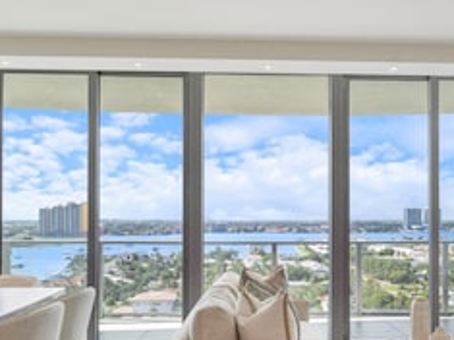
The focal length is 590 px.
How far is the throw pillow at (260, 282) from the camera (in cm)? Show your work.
Opposite edges: (238, 283), (287, 283)
True span ~ 35.0 cm
Apparent span = 287 - 238 = 49 px
Distance = focal length * true span / apparent span = 590 * 35.0 / 49 = 421.4 cm
